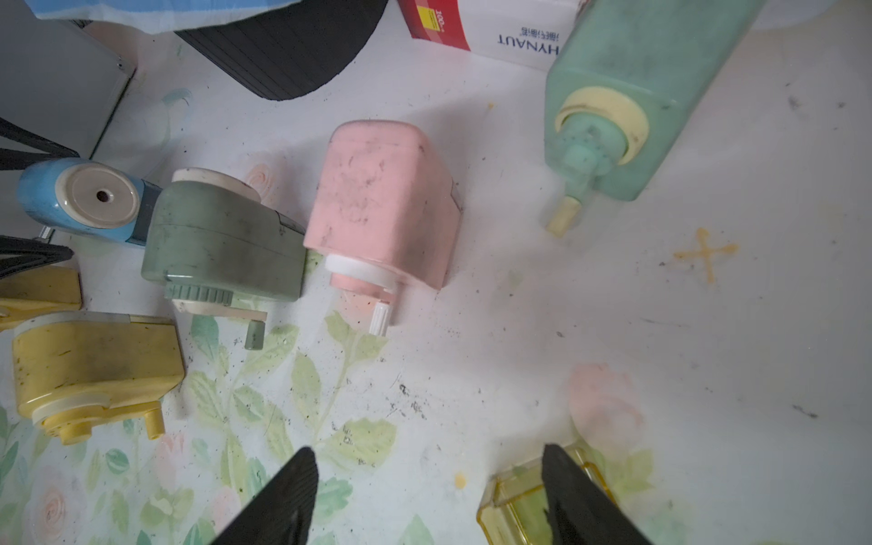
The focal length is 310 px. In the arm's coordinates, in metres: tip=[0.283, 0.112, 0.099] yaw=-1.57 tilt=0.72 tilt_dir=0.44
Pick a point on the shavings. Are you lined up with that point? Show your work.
Shavings: at (408, 398)
Going straight down, the gripper lands at: (484, 405)
Offset right in the image ≈ -0.049 m
Offset up in the image ≈ 0.000 m
Image right, in the arm's axes = (cos(yaw), sin(yaw)) = (cos(-1.57), sin(-1.57)) = (0.001, -1.000)
Image up, in the arm's axes = (-sin(yaw), cos(yaw)) = (1.000, 0.001)
Move = offset right * image right + offset up * image up = -0.049 * (0.001, -1.000) + 0.000 * (1.000, 0.001) = (0.000, 0.049) m
New position = tip + move = (0.283, 0.112) + (0.000, 0.049) = (0.283, 0.161) m
Length of the move = sqrt(0.000^2 + 0.049^2) = 0.049 m
Lined up (within 0.02 m)? 0.049 >= 0.02, so no
